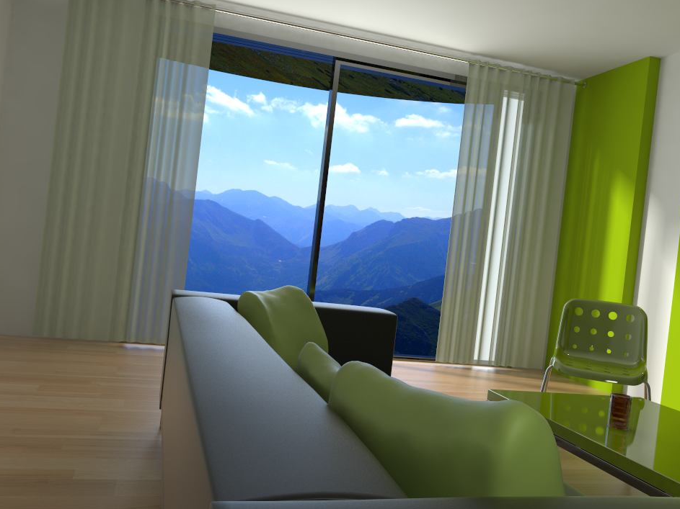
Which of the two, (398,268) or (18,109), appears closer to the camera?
(18,109)

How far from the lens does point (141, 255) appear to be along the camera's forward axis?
470 centimetres

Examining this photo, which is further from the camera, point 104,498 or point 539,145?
point 539,145

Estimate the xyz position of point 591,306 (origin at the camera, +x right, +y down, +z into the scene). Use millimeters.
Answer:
(1462, 301, 3720)

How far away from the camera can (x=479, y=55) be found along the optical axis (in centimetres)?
538

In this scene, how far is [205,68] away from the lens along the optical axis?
4.77m

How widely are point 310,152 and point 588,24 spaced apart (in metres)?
7.36

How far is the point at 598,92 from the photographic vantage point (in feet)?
18.0

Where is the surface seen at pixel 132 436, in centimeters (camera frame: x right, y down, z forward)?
(-88, 77, 270)

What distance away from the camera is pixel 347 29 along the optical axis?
200 inches

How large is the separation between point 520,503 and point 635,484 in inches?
57.7

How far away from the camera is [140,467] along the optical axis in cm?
236

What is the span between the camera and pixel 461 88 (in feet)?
18.2

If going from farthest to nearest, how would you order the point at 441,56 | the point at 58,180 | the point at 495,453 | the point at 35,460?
the point at 441,56, the point at 58,180, the point at 35,460, the point at 495,453

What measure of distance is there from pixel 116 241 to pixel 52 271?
484 millimetres

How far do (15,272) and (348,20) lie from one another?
309 centimetres

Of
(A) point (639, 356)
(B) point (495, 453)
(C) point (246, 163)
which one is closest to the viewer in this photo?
(B) point (495, 453)

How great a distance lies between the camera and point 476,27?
475 cm

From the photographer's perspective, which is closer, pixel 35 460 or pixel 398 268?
pixel 35 460

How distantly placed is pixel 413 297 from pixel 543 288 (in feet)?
19.2

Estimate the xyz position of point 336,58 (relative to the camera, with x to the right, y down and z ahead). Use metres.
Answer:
(-0.03, -1.60, 5.21)

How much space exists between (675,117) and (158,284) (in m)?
4.05

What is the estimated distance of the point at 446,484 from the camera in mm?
827
